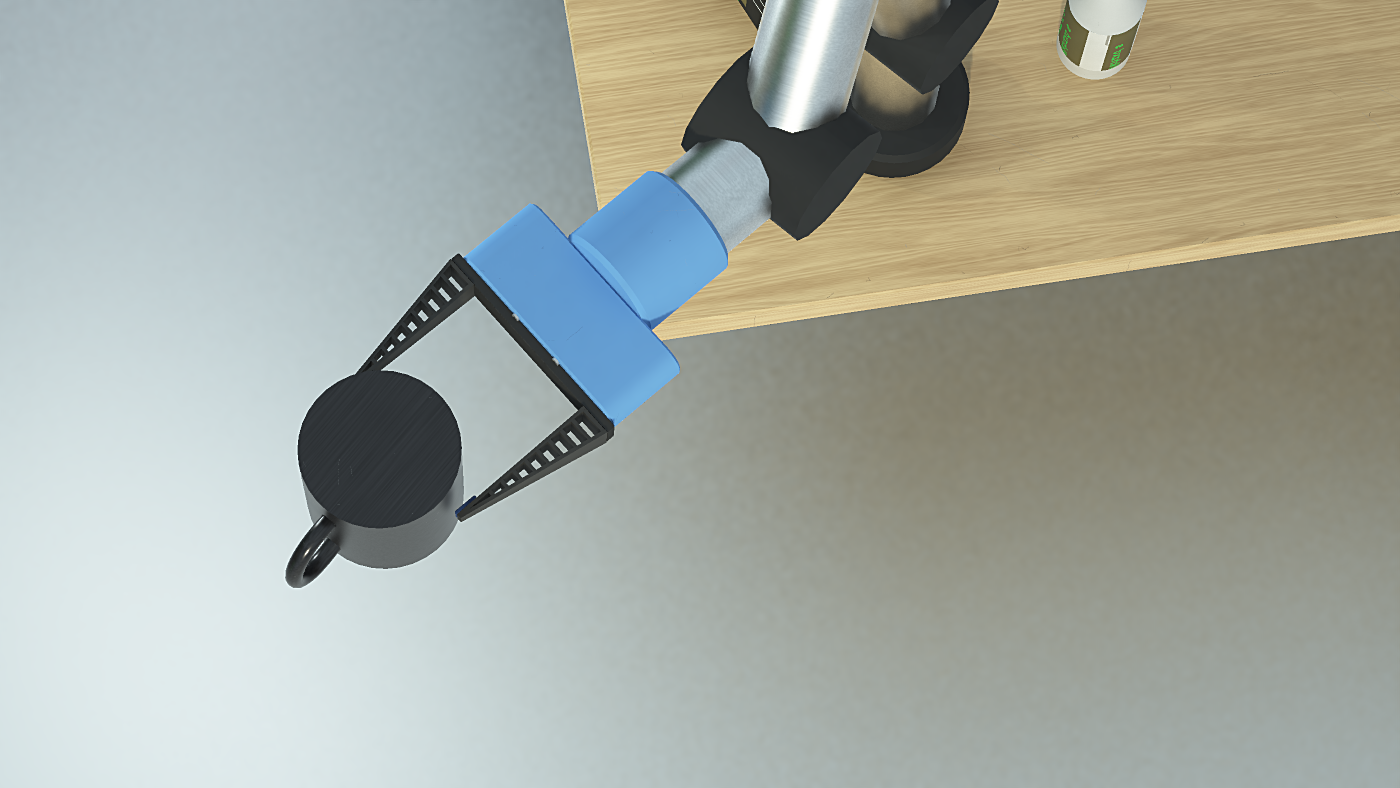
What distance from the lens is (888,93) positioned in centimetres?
241.8

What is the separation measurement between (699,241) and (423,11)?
1.274 metres

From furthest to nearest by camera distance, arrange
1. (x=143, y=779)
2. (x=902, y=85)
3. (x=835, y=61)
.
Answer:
(x=143, y=779) → (x=902, y=85) → (x=835, y=61)

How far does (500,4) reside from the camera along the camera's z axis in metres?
3.307

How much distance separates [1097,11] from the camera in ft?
8.000

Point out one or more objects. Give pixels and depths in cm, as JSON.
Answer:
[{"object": "mug", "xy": [377, 474], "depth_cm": 201.5}]

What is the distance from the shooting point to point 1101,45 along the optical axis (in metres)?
2.474

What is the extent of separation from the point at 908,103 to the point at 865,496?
0.791 m

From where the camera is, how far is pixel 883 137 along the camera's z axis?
247.6cm

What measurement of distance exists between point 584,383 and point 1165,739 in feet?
3.858

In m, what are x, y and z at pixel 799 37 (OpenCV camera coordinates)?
(0.055, -0.197, 2.055)

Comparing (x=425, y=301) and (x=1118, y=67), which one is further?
(x=1118, y=67)

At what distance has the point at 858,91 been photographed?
8.041ft

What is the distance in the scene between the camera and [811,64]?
2.063 metres

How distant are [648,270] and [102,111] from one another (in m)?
1.310

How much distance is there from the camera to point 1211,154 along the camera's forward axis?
2.514 meters

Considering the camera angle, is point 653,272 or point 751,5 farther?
point 751,5

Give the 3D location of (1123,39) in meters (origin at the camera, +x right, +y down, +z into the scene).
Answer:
(0.281, -0.235, 2.471)
